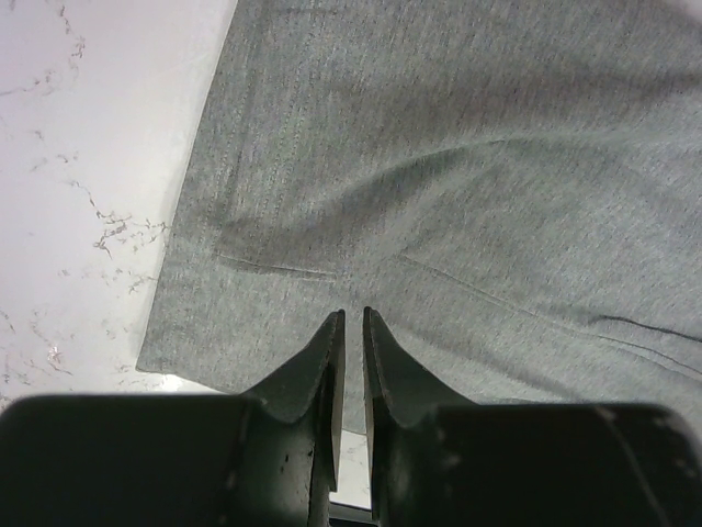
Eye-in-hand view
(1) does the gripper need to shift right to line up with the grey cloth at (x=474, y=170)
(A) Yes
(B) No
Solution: (A)
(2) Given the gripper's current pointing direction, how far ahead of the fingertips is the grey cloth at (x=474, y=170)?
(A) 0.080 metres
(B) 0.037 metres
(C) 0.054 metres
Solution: (A)
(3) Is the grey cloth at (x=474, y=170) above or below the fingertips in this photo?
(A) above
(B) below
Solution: (A)
